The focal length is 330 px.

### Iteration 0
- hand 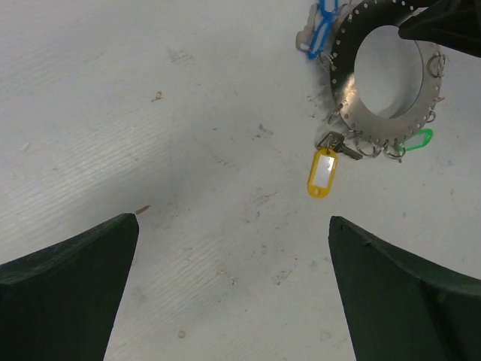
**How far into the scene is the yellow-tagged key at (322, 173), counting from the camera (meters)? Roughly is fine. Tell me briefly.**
0.32 metres, roughly.

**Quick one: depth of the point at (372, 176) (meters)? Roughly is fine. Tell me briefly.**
It's roughly 0.34 metres from the lens.


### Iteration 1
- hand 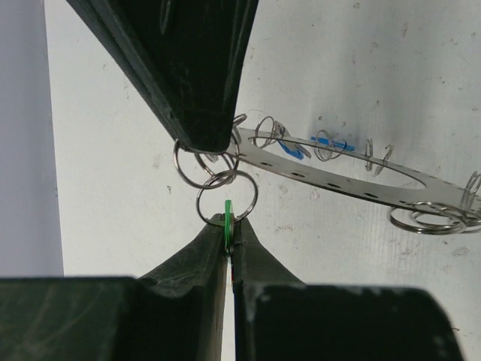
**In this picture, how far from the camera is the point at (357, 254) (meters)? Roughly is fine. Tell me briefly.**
About 0.29 metres from the camera.

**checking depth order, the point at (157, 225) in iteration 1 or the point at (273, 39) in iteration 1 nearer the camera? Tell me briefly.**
The point at (273, 39) in iteration 1, I think.

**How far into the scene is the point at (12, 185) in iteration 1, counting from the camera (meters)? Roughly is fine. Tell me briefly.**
Around 0.56 metres.


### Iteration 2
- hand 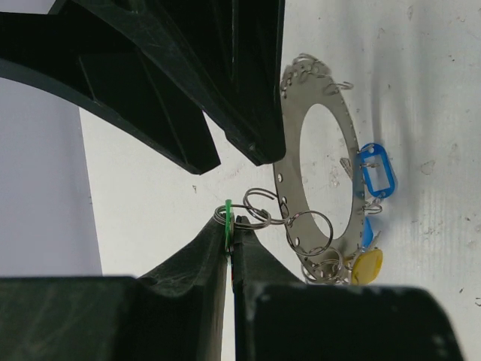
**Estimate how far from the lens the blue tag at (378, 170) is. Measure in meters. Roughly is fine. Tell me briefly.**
Its depth is about 0.28 metres.

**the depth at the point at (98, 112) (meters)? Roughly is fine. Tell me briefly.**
About 0.13 metres.


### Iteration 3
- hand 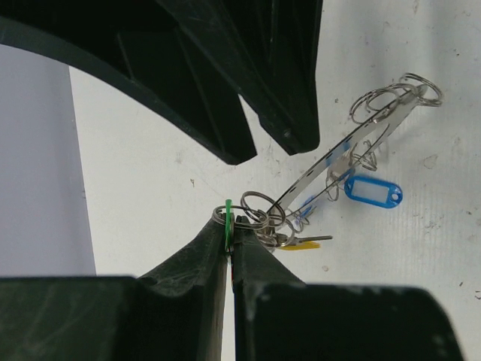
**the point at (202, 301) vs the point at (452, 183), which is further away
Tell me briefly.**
Farther: the point at (452, 183)

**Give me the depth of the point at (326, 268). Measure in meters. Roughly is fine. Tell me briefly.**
0.33 metres, roughly.


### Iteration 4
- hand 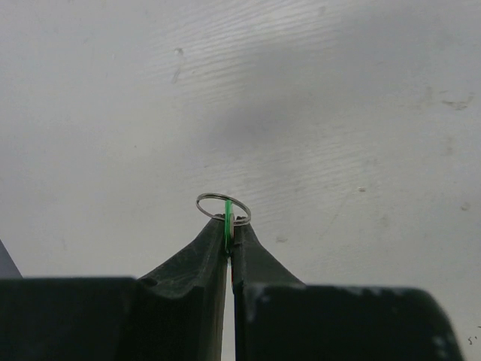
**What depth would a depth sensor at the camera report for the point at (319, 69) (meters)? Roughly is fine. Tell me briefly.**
Maybe 0.21 metres.

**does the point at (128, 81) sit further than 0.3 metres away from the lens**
Nope

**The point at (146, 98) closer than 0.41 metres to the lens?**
Yep

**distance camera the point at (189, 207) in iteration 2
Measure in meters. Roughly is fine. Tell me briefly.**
I'd estimate 0.44 metres.


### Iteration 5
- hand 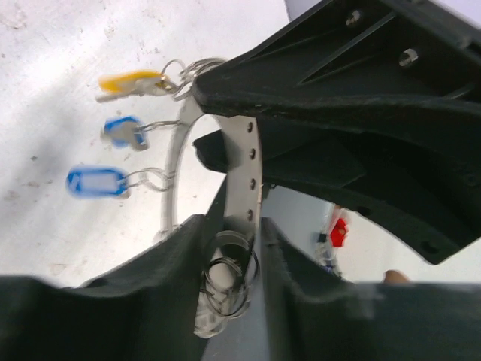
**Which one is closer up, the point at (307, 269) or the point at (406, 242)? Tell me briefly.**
That would be the point at (307, 269).

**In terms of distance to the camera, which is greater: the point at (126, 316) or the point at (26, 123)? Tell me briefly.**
Probably the point at (26, 123).

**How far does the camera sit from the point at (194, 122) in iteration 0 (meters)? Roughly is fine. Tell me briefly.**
Approximately 0.28 metres.

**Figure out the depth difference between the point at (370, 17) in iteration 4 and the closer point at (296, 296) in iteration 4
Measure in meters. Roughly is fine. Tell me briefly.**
Roughly 0.16 metres.

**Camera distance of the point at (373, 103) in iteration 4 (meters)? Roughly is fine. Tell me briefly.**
Close to 0.21 metres.

